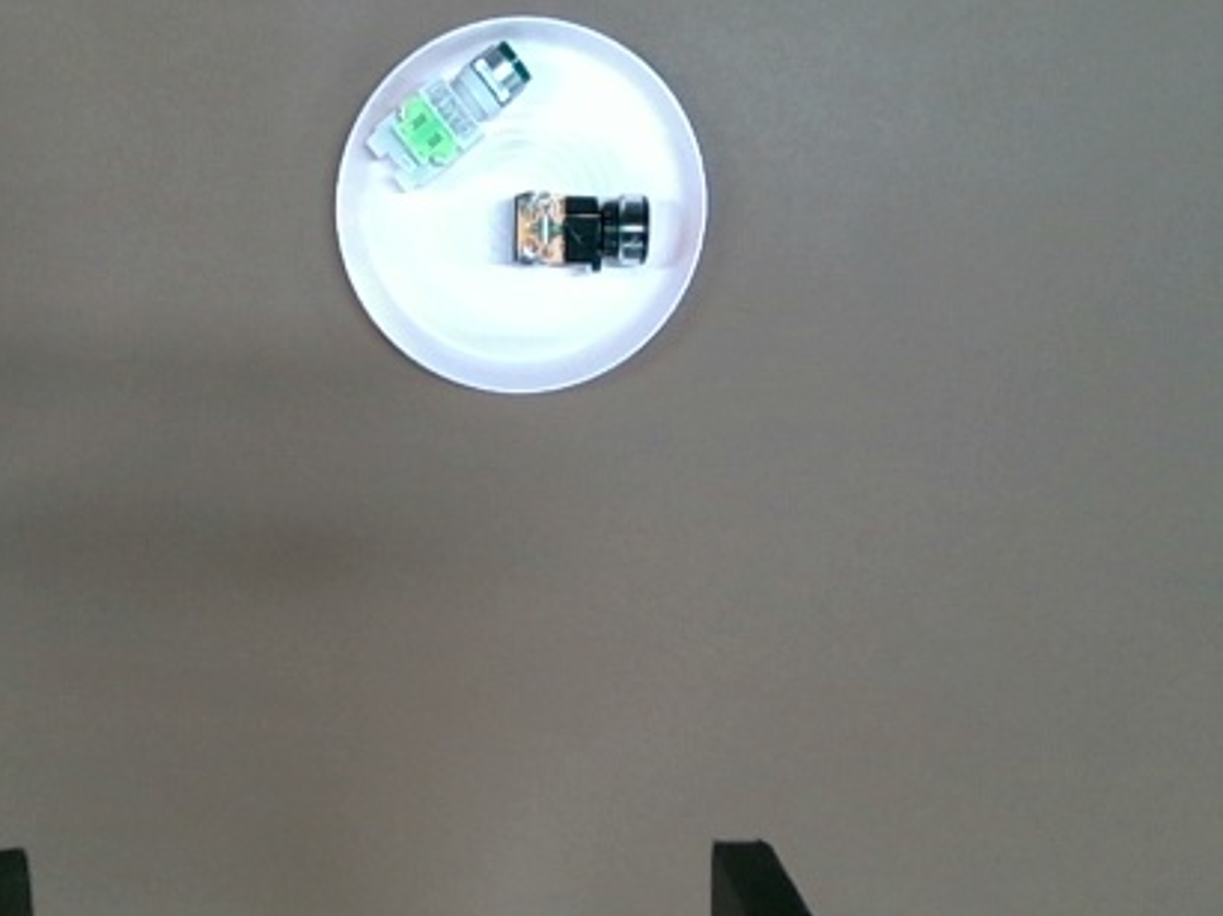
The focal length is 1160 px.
Do you know how wide the plate seen at 596,129 is (cm)? Format: JSON -> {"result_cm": 18.5}
What distance separates the plate seen at 596,129 from the green component seen at 424,132 (cm)? Format: JSON -> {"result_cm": 9.0}
How far away does the plate seen at 596,129 sit from the point where this was shot (cm)? Format: JSON -> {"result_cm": 57.8}
